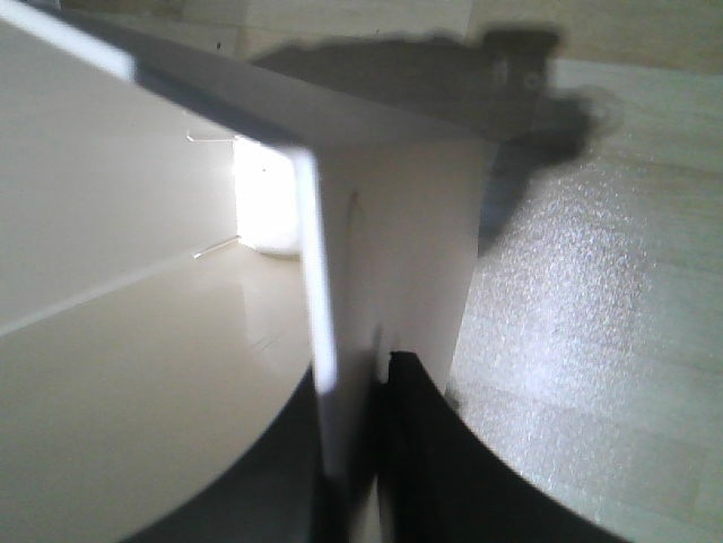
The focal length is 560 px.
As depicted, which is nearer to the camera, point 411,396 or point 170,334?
point 411,396

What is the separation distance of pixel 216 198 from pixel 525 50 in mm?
487

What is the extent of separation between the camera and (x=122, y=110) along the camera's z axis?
0.374 metres

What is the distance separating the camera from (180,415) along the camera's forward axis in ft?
1.014

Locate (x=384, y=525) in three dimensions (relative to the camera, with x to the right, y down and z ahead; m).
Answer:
(0.003, 0.041, 0.084)

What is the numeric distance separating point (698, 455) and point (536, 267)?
0.981 feet

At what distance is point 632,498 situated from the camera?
71.5 cm

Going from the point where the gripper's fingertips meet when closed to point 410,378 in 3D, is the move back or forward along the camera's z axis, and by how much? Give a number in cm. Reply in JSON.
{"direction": "back", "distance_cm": 2.1}

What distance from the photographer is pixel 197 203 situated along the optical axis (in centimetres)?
50.4

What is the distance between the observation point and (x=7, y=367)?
327mm

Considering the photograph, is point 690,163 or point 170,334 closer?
point 170,334

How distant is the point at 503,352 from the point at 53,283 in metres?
0.565

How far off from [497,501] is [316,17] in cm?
87.3

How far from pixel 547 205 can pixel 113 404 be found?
60.7 cm

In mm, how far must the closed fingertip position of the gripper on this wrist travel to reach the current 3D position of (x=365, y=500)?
21

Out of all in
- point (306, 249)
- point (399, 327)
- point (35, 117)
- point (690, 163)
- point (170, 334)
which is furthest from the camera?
point (690, 163)

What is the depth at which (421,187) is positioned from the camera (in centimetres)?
16.0

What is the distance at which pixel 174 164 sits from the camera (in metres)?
0.461

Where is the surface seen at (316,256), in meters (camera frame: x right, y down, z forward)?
(-0.007, 0.001, 0.081)

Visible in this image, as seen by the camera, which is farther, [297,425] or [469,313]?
[469,313]

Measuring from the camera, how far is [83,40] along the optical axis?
8.6 cm

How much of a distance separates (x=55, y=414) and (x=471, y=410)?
1.906 ft

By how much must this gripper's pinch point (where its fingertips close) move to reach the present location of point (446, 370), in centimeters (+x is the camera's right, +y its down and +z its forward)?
(5.6, 5.0, 25.8)

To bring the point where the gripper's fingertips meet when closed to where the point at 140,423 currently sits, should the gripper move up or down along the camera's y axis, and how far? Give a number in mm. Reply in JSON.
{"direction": "down", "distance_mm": 61}

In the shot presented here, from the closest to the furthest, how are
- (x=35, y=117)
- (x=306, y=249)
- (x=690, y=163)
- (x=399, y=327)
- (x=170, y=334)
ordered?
(x=306, y=249) < (x=399, y=327) < (x=35, y=117) < (x=170, y=334) < (x=690, y=163)

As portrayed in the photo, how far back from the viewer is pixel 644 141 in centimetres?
73.1

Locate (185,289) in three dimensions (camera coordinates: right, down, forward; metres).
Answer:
(-0.146, 0.030, 0.461)
